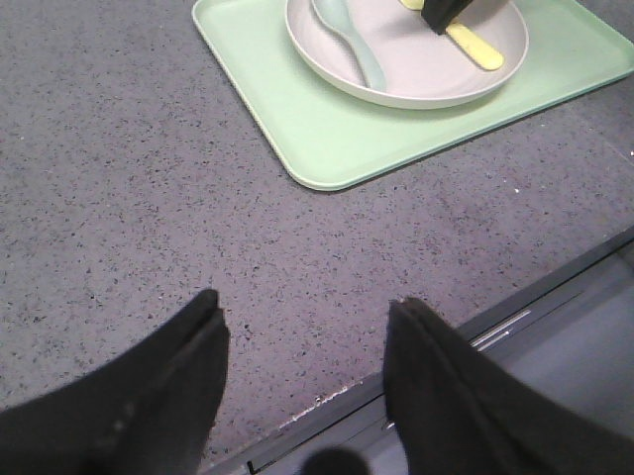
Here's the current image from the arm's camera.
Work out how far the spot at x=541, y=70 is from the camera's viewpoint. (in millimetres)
about 465 mm
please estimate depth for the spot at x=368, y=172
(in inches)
about 15 in
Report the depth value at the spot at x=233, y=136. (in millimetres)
about 399 mm
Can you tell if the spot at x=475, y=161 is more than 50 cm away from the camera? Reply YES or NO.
NO
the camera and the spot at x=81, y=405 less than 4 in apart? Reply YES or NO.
YES
